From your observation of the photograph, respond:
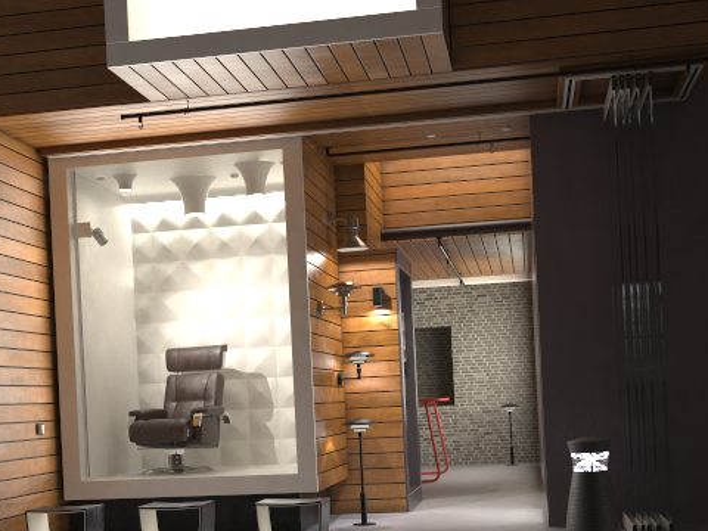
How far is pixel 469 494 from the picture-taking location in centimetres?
1305

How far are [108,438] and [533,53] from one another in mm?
4720

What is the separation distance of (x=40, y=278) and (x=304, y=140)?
7.50 ft

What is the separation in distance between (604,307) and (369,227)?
2.73 metres

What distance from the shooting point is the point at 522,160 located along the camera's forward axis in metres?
12.9

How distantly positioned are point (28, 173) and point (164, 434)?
2.35 m

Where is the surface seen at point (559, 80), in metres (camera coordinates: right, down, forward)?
(1.32, -1.18, 8.77)

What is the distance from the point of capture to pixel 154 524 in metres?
8.26

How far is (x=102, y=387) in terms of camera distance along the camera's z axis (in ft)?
35.0

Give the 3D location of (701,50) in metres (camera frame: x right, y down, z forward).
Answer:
(2.14, -1.31, 8.51)

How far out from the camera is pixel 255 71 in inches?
325

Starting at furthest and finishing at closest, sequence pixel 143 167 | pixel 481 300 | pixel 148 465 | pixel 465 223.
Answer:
pixel 481 300, pixel 465 223, pixel 148 465, pixel 143 167

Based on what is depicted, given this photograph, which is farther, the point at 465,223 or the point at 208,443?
the point at 465,223

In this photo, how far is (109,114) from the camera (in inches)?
359

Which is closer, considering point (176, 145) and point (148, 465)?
point (176, 145)

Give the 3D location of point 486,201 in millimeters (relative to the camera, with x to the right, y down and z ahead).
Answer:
(1261, -604, 12893)

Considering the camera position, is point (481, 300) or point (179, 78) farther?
point (481, 300)

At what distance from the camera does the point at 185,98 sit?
8835 millimetres

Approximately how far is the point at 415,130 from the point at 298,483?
9.43 feet

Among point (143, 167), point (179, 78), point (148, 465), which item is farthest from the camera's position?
point (148, 465)

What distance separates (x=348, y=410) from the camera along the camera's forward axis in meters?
11.5

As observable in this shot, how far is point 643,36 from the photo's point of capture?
8.45m

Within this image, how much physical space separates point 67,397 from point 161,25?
121 inches
